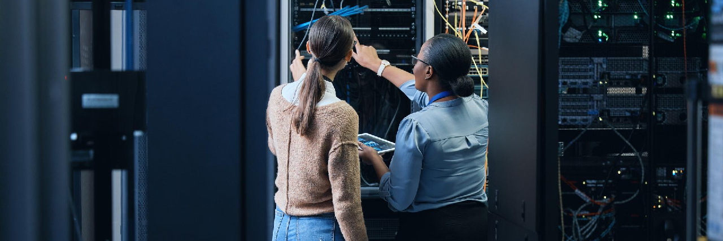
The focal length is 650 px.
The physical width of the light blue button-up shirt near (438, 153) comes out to 0.51m.
